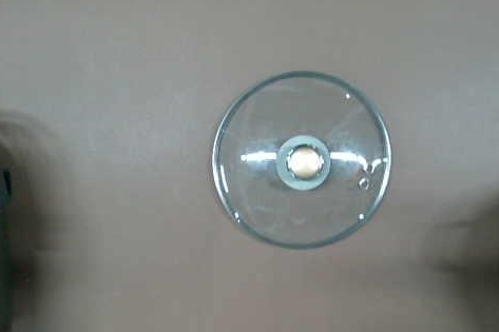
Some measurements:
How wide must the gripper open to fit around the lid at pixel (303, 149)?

Close to 24.1 cm.

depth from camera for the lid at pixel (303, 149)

I'd estimate 51.9 cm.

